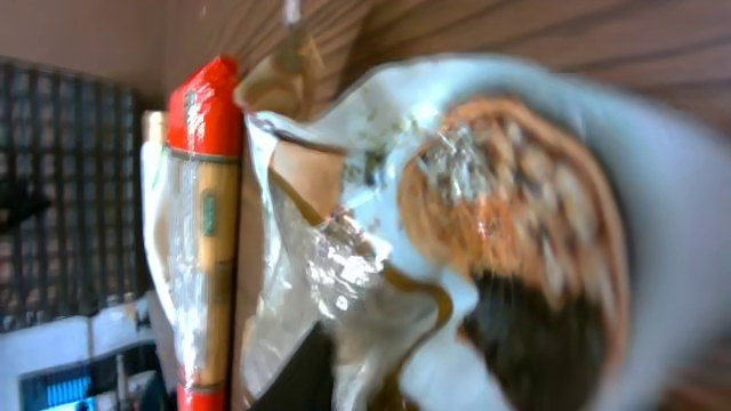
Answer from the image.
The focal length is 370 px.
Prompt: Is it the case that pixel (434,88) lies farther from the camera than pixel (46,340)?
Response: No

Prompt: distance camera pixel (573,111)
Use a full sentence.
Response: Pixel (573,111) sits 3.1 in from the camera.

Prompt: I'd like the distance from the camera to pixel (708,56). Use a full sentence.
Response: Measured from the camera, pixel (708,56) is 2.4 in away.

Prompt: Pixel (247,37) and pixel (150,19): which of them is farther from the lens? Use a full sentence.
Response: Out of pixel (247,37) and pixel (150,19), the one further from the camera is pixel (150,19).

